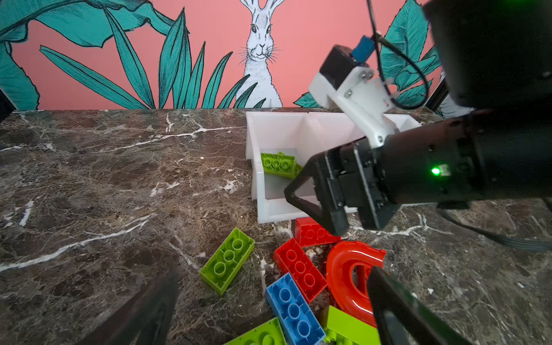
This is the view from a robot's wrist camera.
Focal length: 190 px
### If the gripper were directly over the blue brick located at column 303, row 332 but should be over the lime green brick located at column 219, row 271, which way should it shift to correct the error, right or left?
Left

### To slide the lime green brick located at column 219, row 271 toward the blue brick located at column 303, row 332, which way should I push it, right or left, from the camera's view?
Right

